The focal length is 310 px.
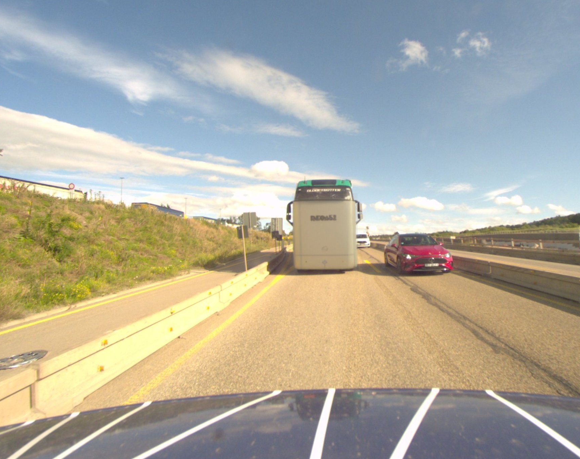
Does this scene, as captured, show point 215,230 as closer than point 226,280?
No

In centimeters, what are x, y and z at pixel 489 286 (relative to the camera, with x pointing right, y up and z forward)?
(577, -162, 805)

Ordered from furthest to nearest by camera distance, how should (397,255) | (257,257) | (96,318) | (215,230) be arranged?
(215,230)
(257,257)
(397,255)
(96,318)

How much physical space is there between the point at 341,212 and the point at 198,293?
21.9 feet

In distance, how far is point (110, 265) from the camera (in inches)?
566

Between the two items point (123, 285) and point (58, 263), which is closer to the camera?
point (123, 285)

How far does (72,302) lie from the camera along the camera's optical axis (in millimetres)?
8192

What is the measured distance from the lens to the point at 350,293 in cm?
817

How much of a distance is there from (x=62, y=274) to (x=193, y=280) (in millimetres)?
4064

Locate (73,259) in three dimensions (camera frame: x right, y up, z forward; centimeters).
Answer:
(-845, -122, 1359)

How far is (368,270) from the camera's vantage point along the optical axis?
42.2 ft

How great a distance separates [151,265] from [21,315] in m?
9.40

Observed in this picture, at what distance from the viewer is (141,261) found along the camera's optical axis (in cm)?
1692

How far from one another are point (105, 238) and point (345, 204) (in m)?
12.7

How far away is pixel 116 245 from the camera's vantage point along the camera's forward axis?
54.6ft

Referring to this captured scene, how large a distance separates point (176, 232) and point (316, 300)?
71.2ft

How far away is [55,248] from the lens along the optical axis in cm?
1306

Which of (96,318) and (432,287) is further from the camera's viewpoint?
(432,287)

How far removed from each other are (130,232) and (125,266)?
25.7 feet

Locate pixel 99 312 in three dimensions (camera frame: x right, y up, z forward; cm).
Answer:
(-438, -195, 793)

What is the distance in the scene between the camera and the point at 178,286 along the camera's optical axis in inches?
443

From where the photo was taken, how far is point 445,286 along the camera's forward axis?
837 centimetres

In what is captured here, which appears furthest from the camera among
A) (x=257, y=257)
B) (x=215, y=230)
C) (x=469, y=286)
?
(x=215, y=230)
